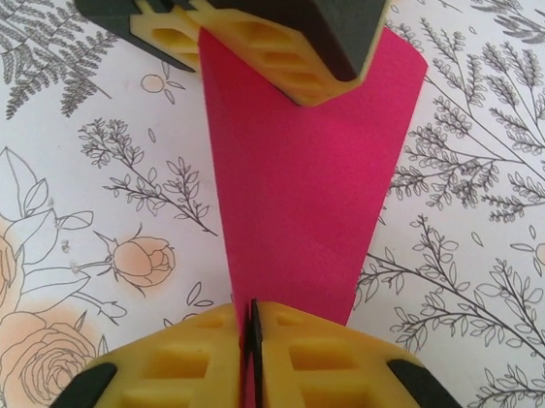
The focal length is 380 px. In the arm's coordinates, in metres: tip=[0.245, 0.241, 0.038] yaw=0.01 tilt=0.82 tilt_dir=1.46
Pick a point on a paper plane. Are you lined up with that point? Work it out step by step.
Paper plane: at (307, 175)
Going straight down, the gripper lands at: (239, 320)
Offset right in the image ≈ 0.022 m
Offset up in the image ≈ 0.045 m
Image right, in the arm's axes = (cos(yaw), sin(yaw)) = (cos(0.01), sin(0.01)) = (1.000, 0.010)
Image up, in the arm's axes = (-sin(yaw), cos(yaw)) = (-0.010, 1.000)
Move = offset right * image right + offset up * image up = 0.022 * (1.000, 0.010) + 0.045 * (-0.010, 1.000) = (0.022, 0.045) m
New position = tip + move = (0.245, 0.241) + (0.022, 0.045) = (0.267, 0.286) m
Distance to move = sqrt(0.022^2 + 0.045^2) = 0.050 m
Lined up (within 0.02 m)? 0.050 >= 0.02, so no
